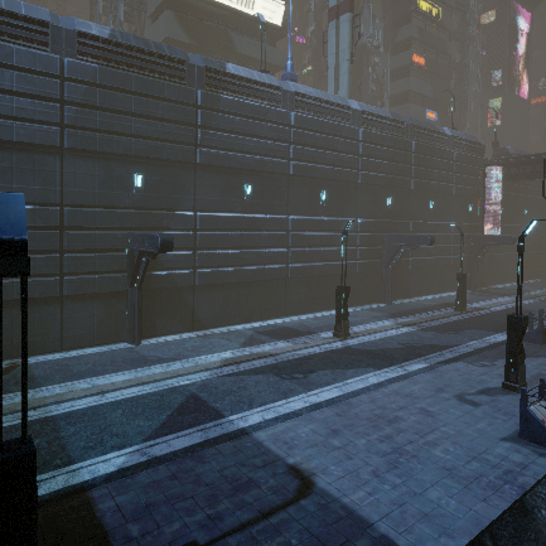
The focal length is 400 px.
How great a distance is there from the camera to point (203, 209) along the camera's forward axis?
20.1m

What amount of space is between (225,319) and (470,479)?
1419 cm

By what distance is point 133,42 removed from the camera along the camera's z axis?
1727 centimetres

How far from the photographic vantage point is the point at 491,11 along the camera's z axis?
2464 inches

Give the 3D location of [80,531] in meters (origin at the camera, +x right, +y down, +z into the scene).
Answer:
(-3.32, 4.39, 7.18)

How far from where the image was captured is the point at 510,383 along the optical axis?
13.9m

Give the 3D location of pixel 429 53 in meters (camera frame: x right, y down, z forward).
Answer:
(18.72, -26.46, 47.13)

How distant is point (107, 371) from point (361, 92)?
3967 centimetres

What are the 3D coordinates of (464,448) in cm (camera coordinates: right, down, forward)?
(461, 418, 1035)

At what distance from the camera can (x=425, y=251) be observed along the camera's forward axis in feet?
105

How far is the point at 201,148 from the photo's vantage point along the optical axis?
63.4 feet

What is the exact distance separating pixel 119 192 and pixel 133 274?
368cm

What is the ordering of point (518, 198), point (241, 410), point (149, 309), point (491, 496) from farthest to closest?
point (518, 198)
point (149, 309)
point (241, 410)
point (491, 496)

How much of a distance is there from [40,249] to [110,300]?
361 centimetres

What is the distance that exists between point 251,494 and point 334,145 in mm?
21120

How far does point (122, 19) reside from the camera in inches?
1204

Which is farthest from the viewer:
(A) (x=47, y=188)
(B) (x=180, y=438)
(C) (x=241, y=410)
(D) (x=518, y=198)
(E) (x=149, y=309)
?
(D) (x=518, y=198)

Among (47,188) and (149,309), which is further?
(149,309)

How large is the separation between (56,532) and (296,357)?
10758mm

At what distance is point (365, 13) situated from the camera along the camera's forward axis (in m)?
41.6

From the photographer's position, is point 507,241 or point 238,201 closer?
point 238,201

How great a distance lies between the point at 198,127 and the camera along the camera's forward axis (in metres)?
19.3

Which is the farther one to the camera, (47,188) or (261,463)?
(47,188)
